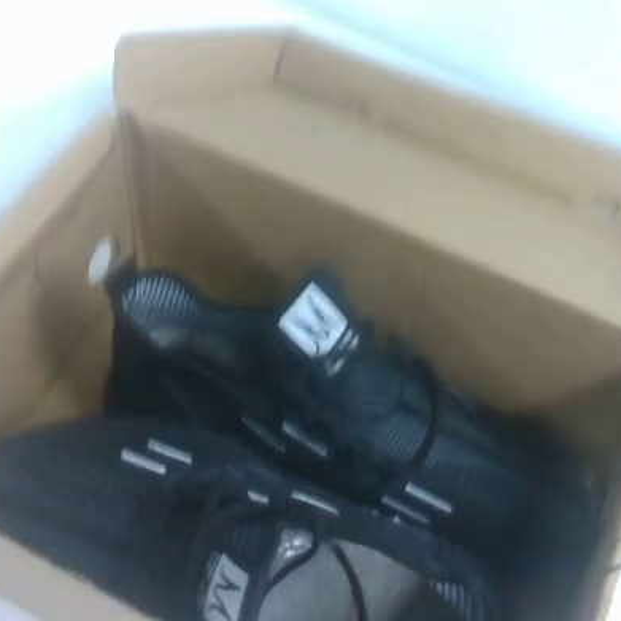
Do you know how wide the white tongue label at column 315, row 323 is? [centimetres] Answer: approximately 2.8 cm
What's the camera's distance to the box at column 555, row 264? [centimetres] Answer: approximately 48.9 cm
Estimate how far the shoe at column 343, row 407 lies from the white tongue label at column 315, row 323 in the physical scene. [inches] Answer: approximately 1.8 in
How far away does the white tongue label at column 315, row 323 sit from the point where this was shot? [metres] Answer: approximately 0.459 m
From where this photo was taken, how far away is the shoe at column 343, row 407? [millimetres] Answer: approximately 467 mm
